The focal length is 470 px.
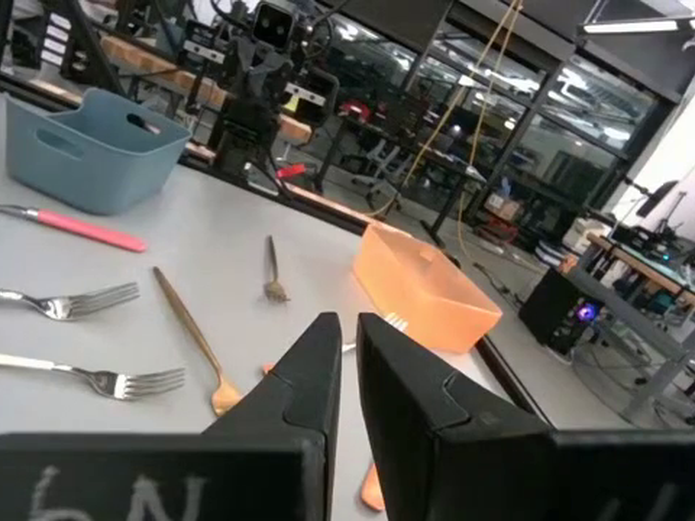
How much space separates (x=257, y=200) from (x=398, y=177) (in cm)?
358.3

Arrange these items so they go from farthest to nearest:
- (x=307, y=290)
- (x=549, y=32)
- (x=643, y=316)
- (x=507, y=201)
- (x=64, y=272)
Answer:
(x=507, y=201), (x=549, y=32), (x=643, y=316), (x=307, y=290), (x=64, y=272)

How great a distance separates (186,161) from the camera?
2.227 feet

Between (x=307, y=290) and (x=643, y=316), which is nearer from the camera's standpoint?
(x=307, y=290)

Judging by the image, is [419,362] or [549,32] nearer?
[419,362]

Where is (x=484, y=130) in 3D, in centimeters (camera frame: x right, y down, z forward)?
(116.3, -111.0, 409.7)

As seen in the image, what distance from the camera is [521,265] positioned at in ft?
14.369

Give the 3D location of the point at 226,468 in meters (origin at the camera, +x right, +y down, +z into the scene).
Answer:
(-0.009, 0.015, 0.033)

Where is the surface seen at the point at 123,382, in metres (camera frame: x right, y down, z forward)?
(-0.135, 0.074, 0.275)

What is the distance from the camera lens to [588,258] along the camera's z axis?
332.9 cm

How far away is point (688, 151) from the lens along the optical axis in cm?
392.7

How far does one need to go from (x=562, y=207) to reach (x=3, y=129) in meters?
4.609

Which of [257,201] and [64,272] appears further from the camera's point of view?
[257,201]

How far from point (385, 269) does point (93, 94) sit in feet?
1.366

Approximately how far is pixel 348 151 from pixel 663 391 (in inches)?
111.98

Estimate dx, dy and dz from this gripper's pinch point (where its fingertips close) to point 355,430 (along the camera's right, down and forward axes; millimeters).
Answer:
(3, 106, 234)

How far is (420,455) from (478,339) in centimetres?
55.6

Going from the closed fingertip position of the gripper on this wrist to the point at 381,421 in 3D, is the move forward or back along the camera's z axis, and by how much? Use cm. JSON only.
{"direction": "back", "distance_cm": 2.4}

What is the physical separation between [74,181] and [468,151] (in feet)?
13.194

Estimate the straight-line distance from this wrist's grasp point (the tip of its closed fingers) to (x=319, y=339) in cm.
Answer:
2.2

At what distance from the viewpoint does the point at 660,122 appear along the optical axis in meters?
4.203

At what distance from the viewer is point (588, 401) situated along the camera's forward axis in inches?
104.92

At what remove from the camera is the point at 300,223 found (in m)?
0.659

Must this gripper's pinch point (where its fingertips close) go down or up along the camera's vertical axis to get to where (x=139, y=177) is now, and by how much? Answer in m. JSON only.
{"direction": "up", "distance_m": 0.103}

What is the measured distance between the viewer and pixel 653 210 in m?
3.924

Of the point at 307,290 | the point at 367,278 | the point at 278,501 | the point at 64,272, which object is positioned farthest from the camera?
the point at 367,278

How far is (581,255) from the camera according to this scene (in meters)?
3.409
